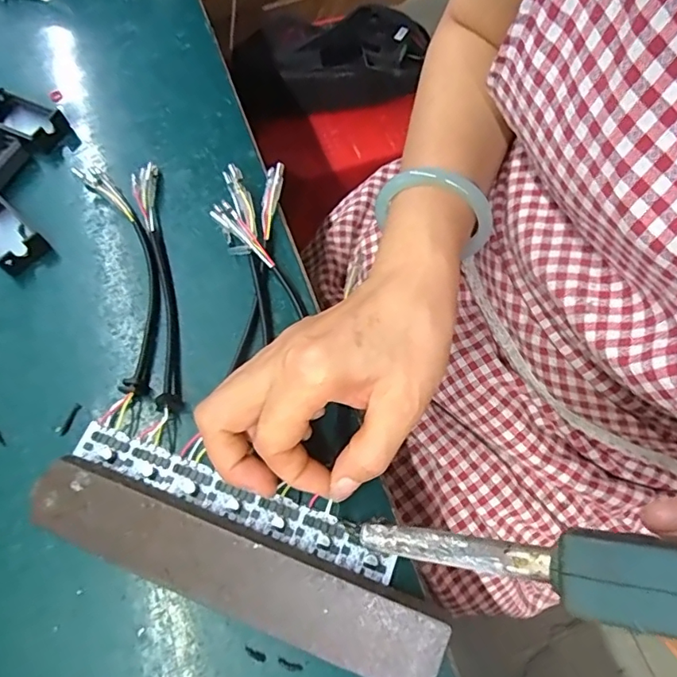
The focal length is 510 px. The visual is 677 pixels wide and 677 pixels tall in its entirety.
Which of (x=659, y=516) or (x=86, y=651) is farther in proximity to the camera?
(x=86, y=651)

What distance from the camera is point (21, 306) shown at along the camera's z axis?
31.9 cm

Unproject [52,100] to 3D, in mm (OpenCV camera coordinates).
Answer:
(-209, -175, 384)

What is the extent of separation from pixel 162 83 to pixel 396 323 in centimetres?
29.0

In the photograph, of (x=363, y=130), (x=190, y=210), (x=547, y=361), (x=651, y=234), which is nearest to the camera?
(x=651, y=234)

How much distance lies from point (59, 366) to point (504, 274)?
10.63 inches

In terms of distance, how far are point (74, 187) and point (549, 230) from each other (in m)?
0.306

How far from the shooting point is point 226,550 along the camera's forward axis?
23.4 cm

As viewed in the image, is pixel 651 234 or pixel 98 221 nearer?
pixel 651 234

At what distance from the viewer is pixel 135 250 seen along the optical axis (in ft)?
1.077

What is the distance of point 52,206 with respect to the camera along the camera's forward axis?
35.0 cm

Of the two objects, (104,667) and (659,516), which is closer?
(659,516)

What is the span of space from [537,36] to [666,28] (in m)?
0.056

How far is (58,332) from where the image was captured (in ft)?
1.017

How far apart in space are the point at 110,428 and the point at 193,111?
23.6cm

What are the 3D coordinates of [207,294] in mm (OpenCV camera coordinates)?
(-79, -27, 315)

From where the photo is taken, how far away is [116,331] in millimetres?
306

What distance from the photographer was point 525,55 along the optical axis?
22.0 cm

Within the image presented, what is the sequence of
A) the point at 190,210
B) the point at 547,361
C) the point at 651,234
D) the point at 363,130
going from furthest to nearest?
1. the point at 363,130
2. the point at 190,210
3. the point at 547,361
4. the point at 651,234

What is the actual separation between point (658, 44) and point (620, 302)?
0.119 metres

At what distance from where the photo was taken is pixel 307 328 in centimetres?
23.6

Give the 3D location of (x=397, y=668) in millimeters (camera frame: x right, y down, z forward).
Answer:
(26, 140, 215)

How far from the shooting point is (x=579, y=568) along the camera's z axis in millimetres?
165
